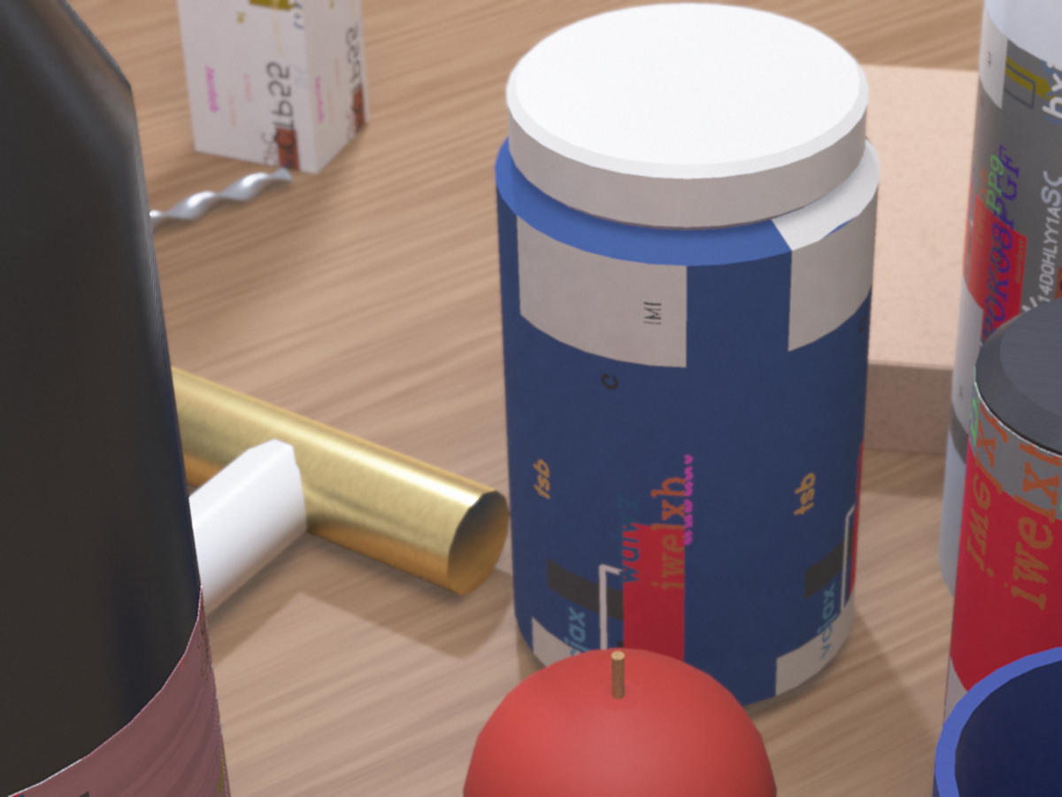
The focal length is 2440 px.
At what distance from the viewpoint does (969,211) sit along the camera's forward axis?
21.32 inches

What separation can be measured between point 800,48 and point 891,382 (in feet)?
0.447

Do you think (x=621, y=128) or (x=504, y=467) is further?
(x=504, y=467)

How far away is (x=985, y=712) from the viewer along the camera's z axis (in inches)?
15.69

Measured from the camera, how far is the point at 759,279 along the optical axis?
0.487 m

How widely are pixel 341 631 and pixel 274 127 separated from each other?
0.229 metres

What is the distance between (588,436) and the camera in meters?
0.514

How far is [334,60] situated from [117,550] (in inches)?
18.17

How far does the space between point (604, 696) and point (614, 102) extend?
0.120 meters

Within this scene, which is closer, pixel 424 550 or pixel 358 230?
pixel 424 550

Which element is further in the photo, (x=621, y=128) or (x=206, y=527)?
(x=206, y=527)

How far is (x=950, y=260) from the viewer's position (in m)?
0.662

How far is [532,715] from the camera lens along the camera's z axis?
1.571ft

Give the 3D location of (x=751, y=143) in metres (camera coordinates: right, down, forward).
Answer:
(0.044, -0.050, 0.481)

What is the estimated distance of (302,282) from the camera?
0.716 metres

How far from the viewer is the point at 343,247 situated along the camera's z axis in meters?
0.731

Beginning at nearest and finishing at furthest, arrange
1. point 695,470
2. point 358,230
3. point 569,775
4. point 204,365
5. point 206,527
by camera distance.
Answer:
point 569,775 < point 695,470 < point 206,527 < point 204,365 < point 358,230

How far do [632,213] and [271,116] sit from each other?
0.302 meters

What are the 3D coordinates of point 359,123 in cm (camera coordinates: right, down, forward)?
(-5.5, -8.9, 78.9)

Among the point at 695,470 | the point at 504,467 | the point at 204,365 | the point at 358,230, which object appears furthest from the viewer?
the point at 358,230

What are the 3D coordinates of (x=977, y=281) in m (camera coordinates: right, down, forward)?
(0.099, -0.026, 0.540)

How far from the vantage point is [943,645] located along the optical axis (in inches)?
22.65

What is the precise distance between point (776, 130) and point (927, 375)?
15.4 cm
